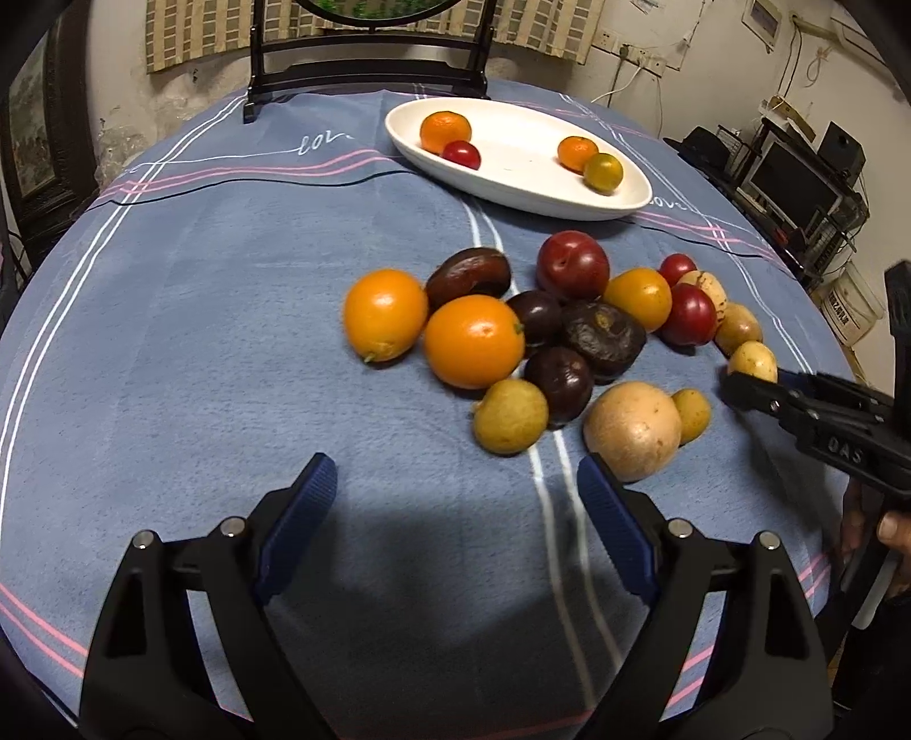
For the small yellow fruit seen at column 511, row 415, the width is 2.5 cm.
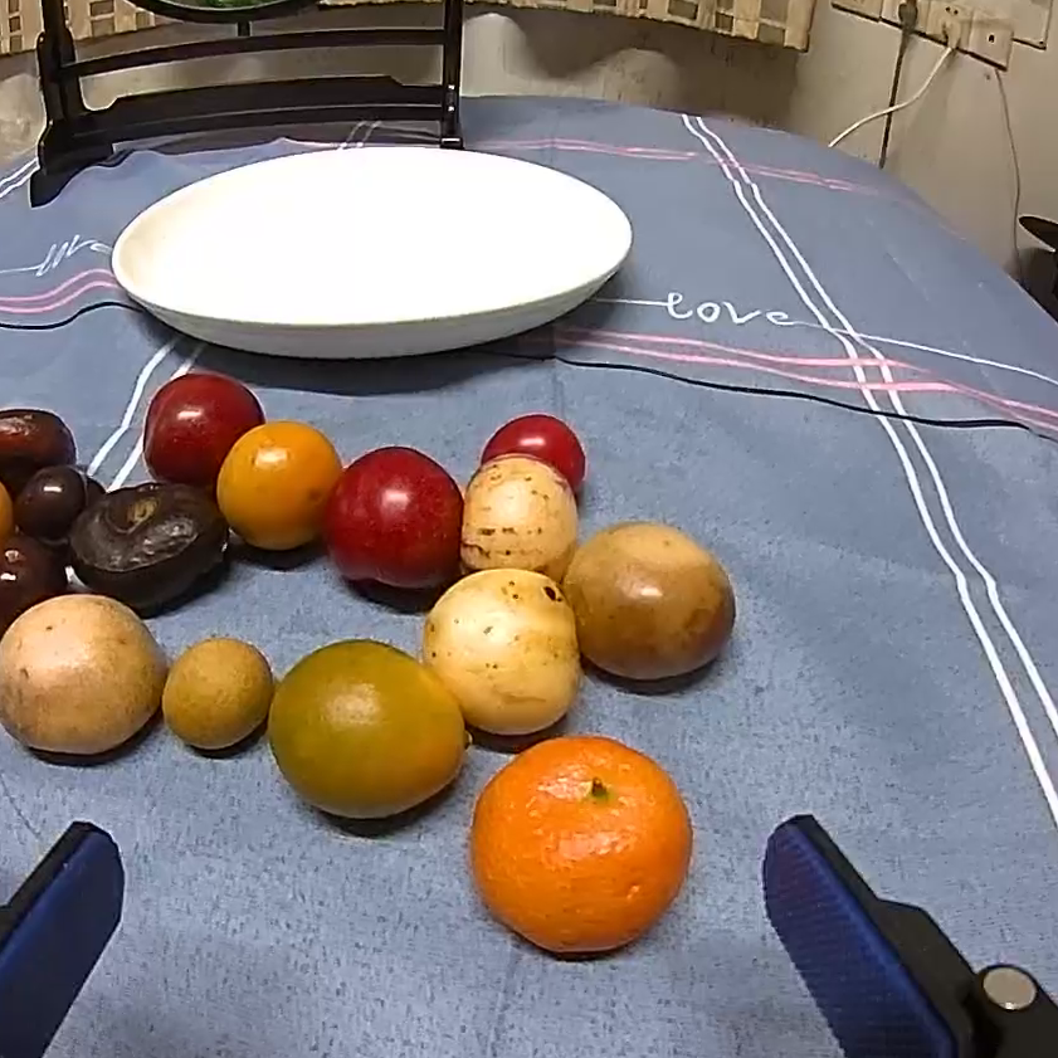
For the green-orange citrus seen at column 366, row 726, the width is 3.8 cm.
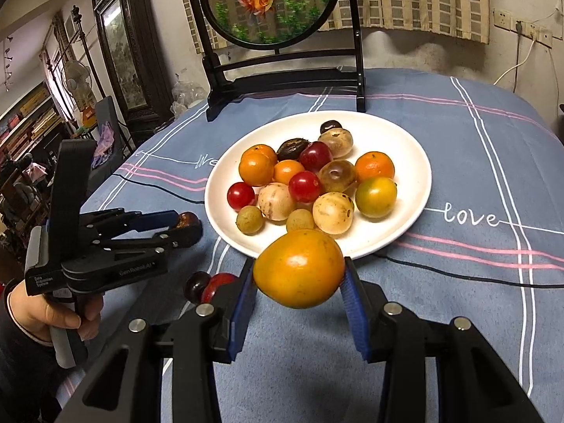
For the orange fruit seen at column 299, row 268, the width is 3.7 cm.
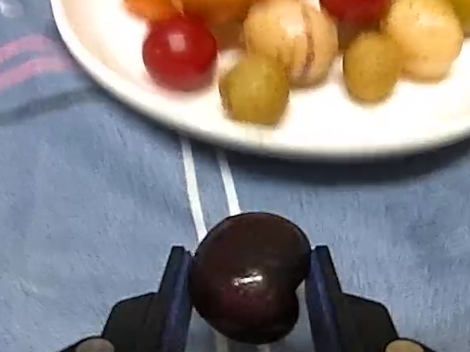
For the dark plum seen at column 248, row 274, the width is 2.5 cm.
